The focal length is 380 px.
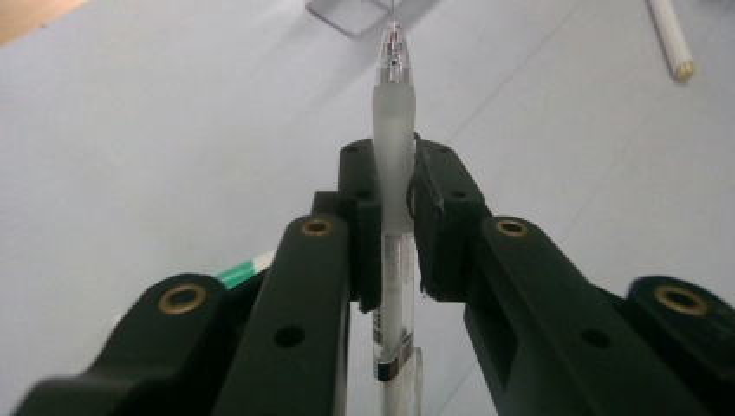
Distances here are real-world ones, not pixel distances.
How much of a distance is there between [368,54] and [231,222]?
0.160 meters

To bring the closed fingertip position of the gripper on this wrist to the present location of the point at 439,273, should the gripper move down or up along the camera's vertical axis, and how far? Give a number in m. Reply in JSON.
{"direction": "down", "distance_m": 0.020}

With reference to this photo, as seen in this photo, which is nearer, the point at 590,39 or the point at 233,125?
the point at 233,125

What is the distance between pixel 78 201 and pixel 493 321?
10.03 inches

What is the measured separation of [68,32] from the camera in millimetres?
288

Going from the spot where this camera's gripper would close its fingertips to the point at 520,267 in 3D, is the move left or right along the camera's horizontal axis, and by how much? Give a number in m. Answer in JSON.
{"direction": "right", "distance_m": 0.023}

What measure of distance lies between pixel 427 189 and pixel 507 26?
0.877 feet

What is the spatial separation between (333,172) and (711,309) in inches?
7.87

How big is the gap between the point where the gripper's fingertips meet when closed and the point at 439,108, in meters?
0.174

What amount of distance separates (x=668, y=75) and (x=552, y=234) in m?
0.170

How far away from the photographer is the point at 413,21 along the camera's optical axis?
0.977ft

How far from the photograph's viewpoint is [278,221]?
0.743 feet

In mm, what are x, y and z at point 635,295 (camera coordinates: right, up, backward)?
(46, -15, -64)

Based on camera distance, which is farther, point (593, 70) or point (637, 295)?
point (593, 70)

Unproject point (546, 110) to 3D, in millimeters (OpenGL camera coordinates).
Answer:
(125, 69, -262)

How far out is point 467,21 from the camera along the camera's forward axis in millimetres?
298

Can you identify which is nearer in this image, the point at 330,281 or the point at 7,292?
the point at 330,281

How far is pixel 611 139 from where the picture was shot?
0.253 m

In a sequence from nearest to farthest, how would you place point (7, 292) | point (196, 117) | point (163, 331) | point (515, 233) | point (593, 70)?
1. point (163, 331)
2. point (515, 233)
3. point (7, 292)
4. point (196, 117)
5. point (593, 70)

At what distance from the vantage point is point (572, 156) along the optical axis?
0.247 metres

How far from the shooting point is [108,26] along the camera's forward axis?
0.956 ft

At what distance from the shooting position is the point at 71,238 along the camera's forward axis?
0.219 m

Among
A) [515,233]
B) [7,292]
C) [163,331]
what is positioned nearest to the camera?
[163,331]

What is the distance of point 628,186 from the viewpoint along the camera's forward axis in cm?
23.9

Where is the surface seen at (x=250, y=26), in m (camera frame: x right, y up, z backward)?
(-0.092, 0.143, -0.294)

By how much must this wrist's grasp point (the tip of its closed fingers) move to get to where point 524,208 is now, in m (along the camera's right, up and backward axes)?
(0.092, -0.005, -0.123)
